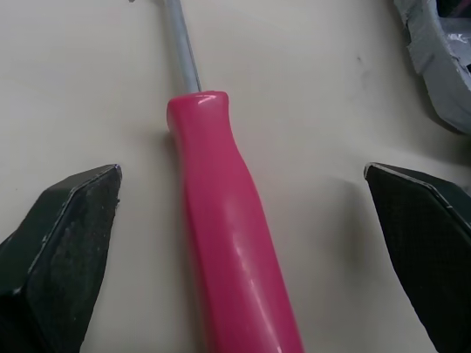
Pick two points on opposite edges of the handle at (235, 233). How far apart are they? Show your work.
Real span ≈ 2.0 cm
Edge pixels: (189, 243), (268, 227)
Span in the image = √((268 − 189)² + (243 − 227)²) = 81 px
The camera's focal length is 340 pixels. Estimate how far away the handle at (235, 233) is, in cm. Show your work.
Distance from the camera = focal length × real span ÷ span in the image = 340 × 2.0 ÷ 81 = 8.4 cm
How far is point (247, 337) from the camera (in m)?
0.071
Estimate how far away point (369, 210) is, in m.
0.103
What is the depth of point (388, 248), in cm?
8.6
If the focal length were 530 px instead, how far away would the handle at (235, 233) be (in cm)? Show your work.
Distance from the camera = focal length × real span ÷ span in the image = 530 × 2.0 ÷ 81 = 13.1 cm
